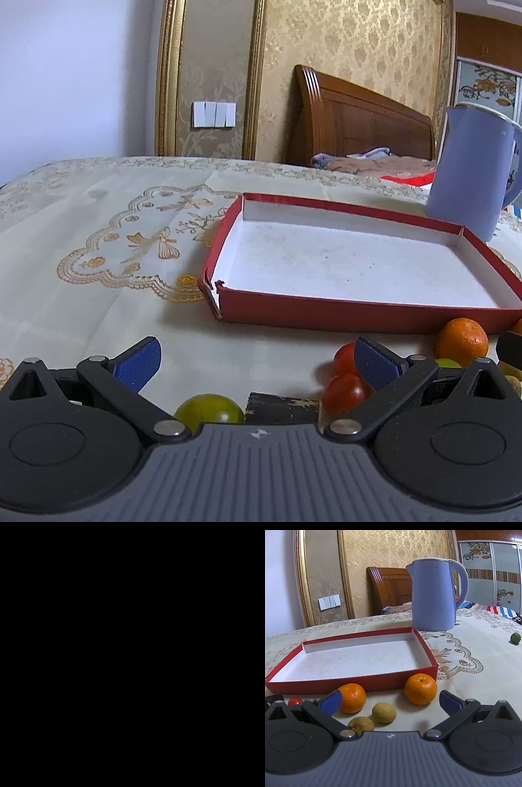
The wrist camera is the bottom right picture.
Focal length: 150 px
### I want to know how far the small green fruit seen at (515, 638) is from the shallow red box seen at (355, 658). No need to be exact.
44 centimeters

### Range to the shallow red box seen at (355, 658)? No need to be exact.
32 centimeters

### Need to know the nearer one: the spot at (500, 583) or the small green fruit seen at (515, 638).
The small green fruit seen at (515, 638)

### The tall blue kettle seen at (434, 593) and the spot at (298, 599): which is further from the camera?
The spot at (298, 599)

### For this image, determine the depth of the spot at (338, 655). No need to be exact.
34 centimeters

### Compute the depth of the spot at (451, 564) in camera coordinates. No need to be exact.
38 centimeters

